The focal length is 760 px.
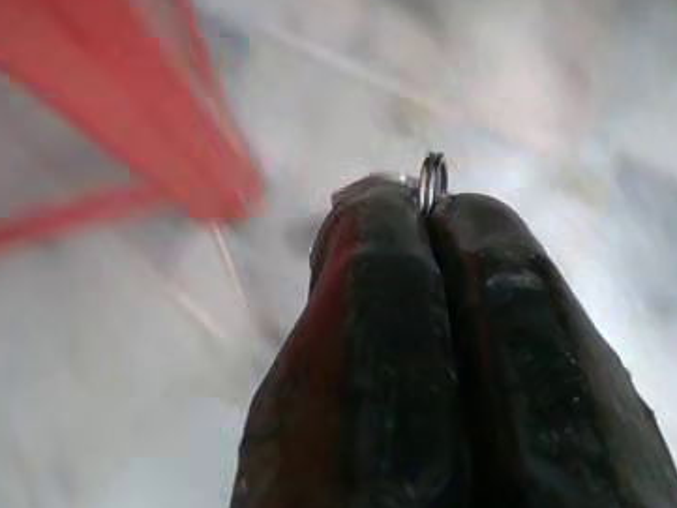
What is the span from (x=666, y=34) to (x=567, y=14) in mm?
106

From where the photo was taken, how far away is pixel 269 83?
70.1 cm

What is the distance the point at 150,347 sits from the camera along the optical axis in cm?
67.3

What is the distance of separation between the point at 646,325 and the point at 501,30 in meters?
0.32

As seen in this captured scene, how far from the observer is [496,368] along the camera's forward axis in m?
0.06

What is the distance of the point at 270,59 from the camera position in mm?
705

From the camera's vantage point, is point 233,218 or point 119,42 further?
point 233,218

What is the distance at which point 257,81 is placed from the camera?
0.70 metres

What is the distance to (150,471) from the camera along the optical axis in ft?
2.18

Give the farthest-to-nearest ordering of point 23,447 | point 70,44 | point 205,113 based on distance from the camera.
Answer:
1. point 23,447
2. point 205,113
3. point 70,44

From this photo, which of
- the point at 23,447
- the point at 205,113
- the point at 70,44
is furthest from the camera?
the point at 23,447

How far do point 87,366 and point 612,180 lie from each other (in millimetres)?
506

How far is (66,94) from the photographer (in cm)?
34.6

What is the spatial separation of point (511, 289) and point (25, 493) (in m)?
0.68

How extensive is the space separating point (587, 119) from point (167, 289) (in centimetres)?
42.8

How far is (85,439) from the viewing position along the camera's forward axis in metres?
0.67

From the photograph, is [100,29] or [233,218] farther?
[233,218]

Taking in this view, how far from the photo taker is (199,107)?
0.46 metres

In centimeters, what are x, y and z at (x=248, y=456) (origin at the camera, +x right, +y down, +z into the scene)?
(-0.7, 1.6, 6.2)

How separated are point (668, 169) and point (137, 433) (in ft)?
1.78

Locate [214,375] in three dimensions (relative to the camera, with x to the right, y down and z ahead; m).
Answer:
(-0.107, 0.103, 0.673)

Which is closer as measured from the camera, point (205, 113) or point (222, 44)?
point (205, 113)

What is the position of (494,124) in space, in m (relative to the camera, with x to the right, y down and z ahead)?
(0.149, -0.125, 0.715)
